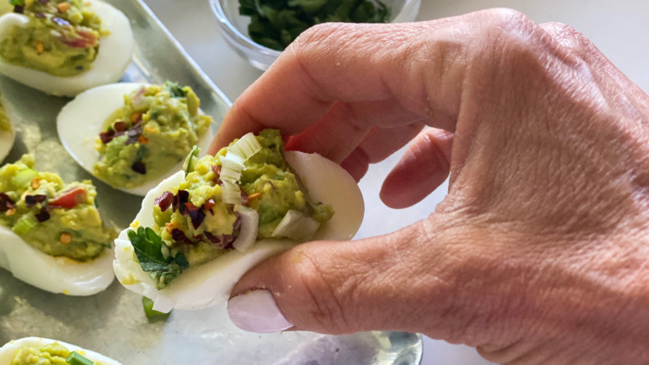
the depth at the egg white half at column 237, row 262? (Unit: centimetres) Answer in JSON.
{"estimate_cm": 14.9}
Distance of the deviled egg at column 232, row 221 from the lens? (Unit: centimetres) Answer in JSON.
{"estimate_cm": 14.5}
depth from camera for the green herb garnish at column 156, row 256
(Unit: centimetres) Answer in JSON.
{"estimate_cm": 14.7}
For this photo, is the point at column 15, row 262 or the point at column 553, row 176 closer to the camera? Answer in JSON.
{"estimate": "point at column 553, row 176"}
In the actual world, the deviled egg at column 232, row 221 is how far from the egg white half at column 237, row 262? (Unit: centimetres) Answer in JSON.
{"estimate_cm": 1.0}
